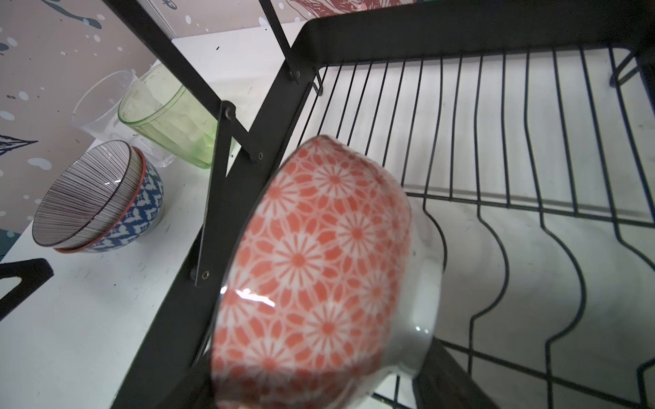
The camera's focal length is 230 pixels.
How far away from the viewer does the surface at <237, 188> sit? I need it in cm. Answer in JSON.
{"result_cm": 18.1}
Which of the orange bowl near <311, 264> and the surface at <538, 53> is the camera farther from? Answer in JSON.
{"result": "surface at <538, 53>"}
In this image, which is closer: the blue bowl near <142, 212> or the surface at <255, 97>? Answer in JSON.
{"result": "blue bowl near <142, 212>"}
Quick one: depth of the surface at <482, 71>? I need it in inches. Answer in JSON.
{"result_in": 8.4}
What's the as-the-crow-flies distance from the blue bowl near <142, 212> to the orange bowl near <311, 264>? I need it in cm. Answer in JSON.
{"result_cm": 24.9}
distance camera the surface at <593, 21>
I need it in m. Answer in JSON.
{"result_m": 0.179}
